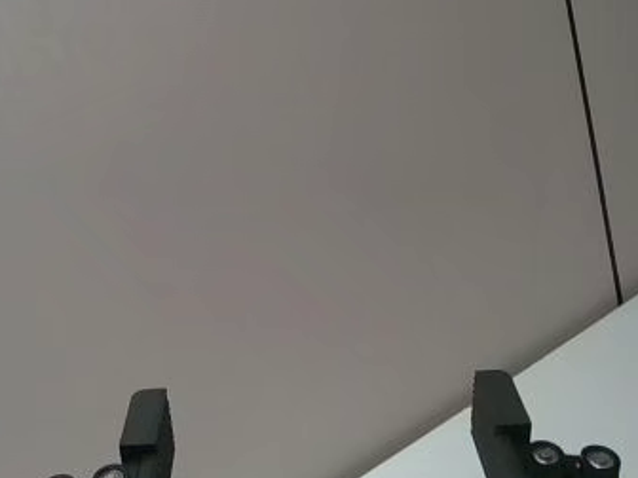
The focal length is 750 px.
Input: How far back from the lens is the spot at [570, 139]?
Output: 0.471m
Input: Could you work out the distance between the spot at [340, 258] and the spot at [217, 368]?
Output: 0.087m
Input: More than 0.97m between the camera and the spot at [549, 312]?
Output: no
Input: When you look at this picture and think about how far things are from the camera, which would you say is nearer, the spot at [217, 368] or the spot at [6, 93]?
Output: the spot at [6, 93]
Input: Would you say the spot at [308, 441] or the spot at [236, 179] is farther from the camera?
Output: the spot at [308, 441]
